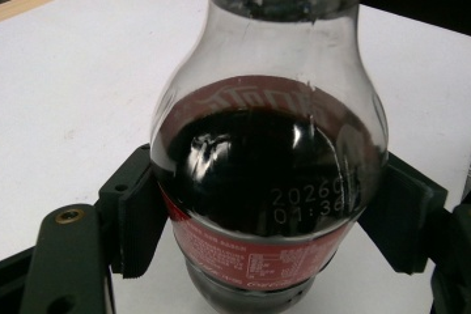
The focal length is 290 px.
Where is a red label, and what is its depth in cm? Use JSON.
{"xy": [255, 266], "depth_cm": 7.5}
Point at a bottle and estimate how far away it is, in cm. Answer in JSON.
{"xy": [270, 140], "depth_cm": 6.7}
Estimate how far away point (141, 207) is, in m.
0.08
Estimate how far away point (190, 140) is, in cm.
7.2
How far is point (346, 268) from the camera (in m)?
0.18
